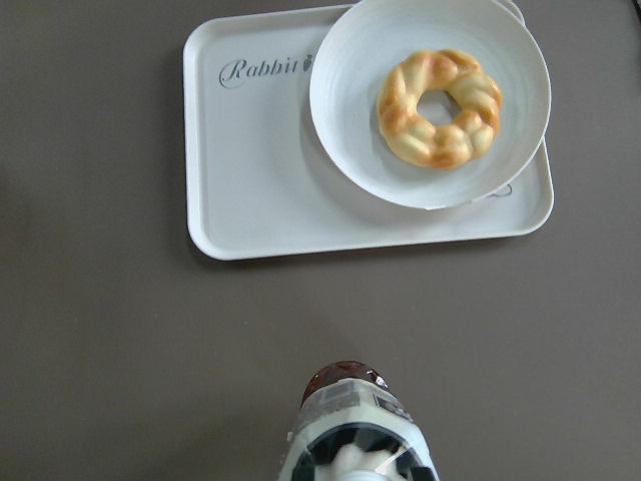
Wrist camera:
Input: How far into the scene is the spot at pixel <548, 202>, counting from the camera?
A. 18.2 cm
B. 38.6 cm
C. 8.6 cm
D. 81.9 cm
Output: B
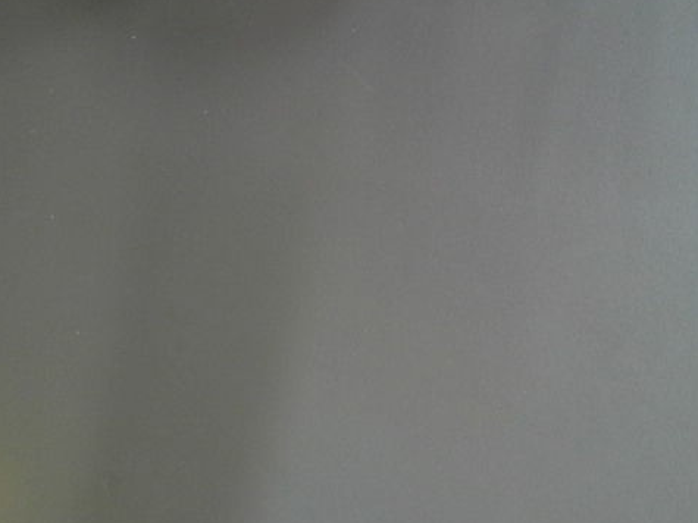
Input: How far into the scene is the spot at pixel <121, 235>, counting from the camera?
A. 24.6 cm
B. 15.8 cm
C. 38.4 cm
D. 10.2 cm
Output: C
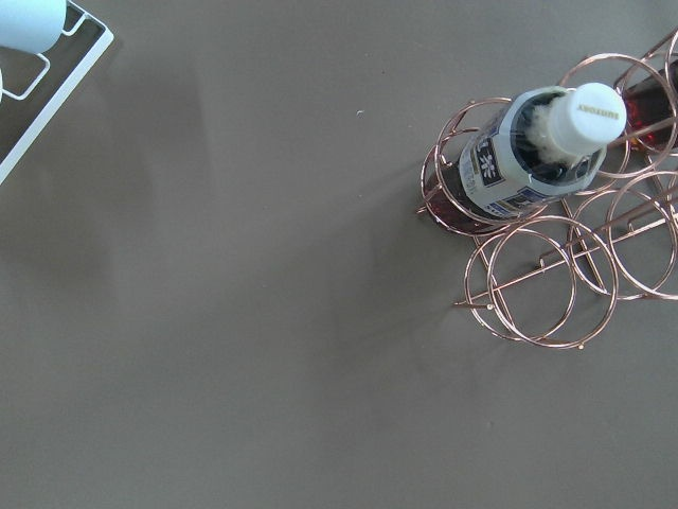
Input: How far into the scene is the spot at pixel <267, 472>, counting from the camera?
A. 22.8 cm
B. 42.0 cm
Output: B
